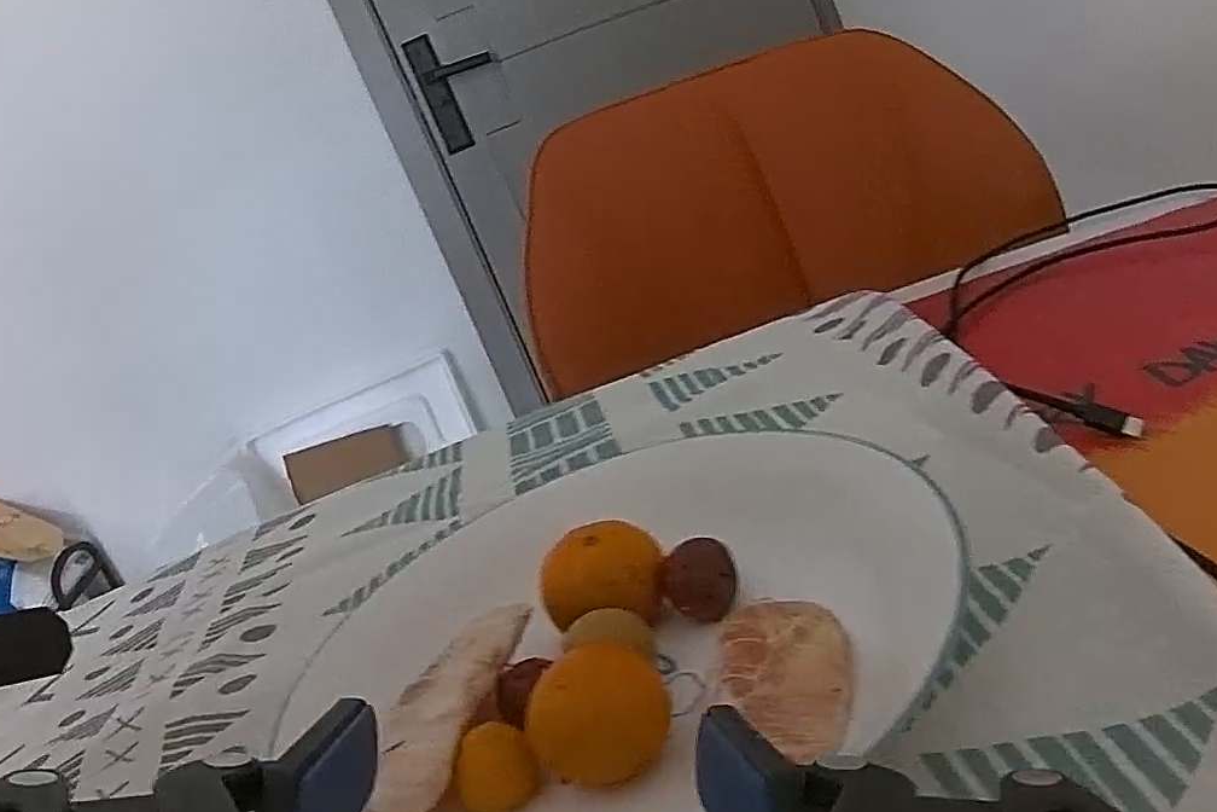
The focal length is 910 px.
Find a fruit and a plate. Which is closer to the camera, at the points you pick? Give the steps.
Fruit: at (597, 712), depth ≈ 22.5 cm
Plate: at (817, 516), depth ≈ 27.4 cm
Compare the depths: 22.5 < 27.4
Closer: fruit
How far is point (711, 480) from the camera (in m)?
0.312
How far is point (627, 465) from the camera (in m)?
0.335
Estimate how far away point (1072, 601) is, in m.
0.218
